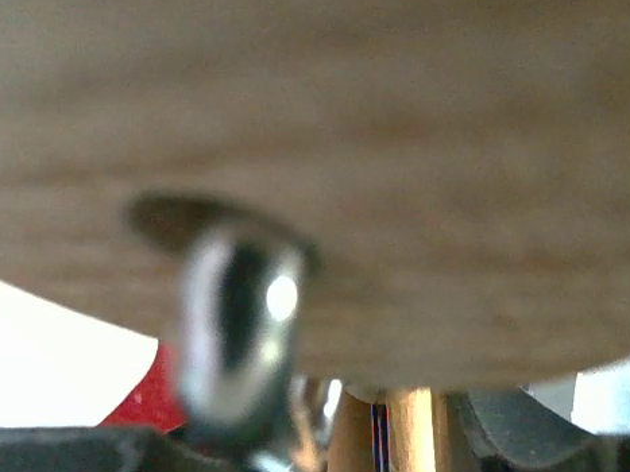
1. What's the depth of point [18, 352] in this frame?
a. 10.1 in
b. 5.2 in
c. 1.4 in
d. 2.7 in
a.
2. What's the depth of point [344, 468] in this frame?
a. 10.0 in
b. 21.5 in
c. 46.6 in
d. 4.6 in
d.
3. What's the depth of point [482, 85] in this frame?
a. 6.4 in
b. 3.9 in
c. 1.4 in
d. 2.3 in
c.
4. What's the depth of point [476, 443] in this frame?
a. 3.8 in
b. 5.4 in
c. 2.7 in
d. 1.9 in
c.
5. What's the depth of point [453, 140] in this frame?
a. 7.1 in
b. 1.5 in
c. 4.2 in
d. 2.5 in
b.
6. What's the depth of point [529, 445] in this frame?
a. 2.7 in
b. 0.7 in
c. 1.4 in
a.
